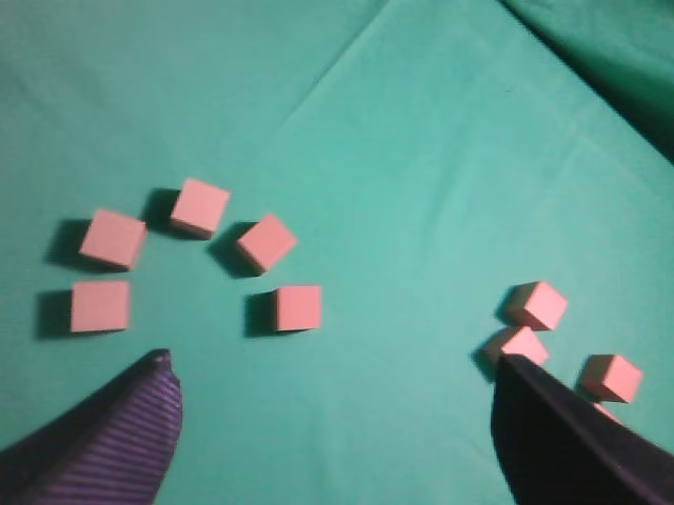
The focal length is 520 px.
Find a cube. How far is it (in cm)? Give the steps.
Position in the image: (202, 202)
Endpoints: (189, 231), (209, 185)
Apparent size = √((209 - 189)² + (231 - 185)²) = 50 px
Physical size ≈ 3.6 cm
Depth = focal length × physical size / apparent size = 520 × 3.6 / 50 = 37.4 cm
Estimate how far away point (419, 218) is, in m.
0.443
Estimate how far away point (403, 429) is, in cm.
40.0
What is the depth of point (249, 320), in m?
0.382
